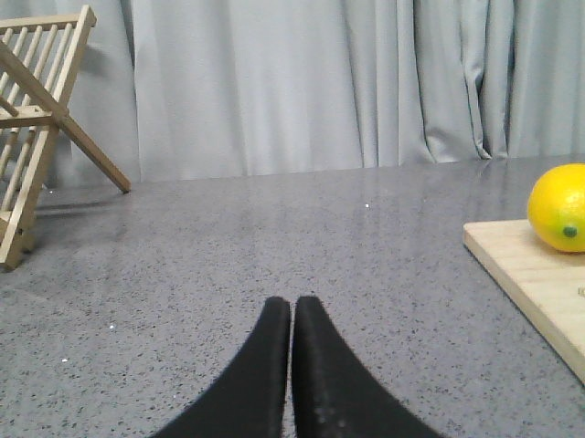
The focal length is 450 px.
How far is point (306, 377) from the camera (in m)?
0.082
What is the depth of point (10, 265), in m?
0.447
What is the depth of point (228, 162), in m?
0.757
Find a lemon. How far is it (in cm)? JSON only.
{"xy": [559, 206], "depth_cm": 33.0}
